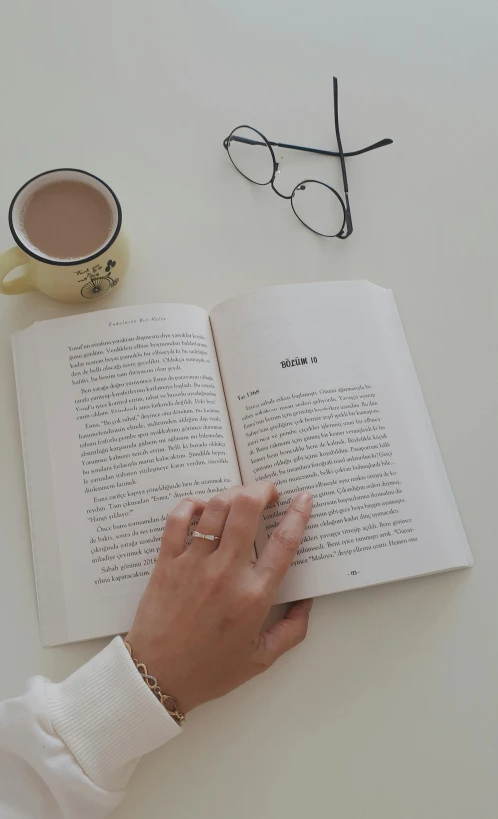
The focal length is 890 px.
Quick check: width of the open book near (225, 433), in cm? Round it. 25 cm
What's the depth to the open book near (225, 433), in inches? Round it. 22 in
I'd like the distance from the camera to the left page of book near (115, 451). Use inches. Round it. 22 in
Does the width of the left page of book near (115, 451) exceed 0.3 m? no
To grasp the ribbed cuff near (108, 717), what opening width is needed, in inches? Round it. 3 in
